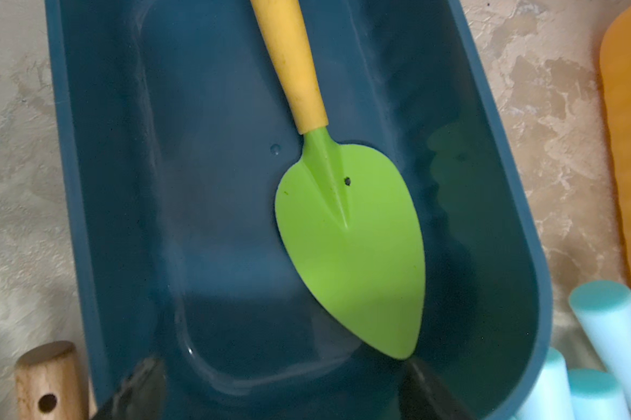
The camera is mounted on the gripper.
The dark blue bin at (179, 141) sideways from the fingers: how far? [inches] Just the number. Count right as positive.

-2.3

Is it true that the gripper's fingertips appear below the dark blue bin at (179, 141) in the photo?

yes

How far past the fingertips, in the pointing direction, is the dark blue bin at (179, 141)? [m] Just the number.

0.119

